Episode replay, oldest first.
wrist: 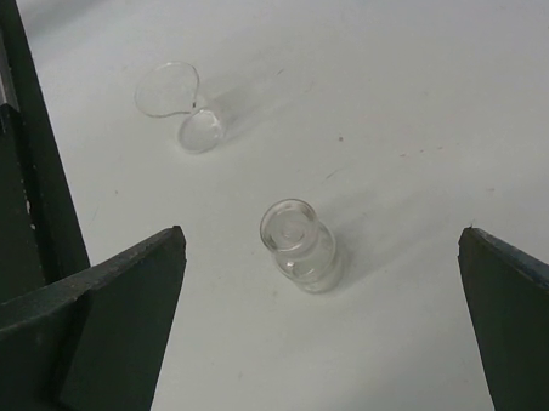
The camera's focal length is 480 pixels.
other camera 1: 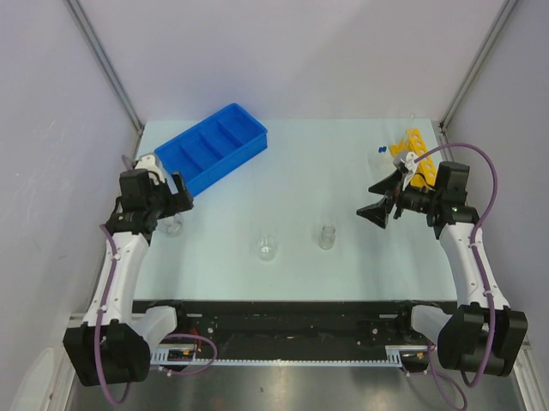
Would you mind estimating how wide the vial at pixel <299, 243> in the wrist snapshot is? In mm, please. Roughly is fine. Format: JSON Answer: {"value_mm": 43}
